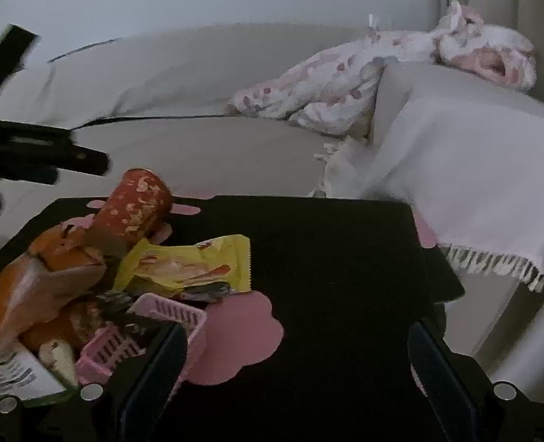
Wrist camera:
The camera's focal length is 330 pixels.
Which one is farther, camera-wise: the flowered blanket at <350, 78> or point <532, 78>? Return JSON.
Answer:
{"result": "flowered blanket at <350, 78>"}
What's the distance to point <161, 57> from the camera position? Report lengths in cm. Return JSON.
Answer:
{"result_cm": 89.5}
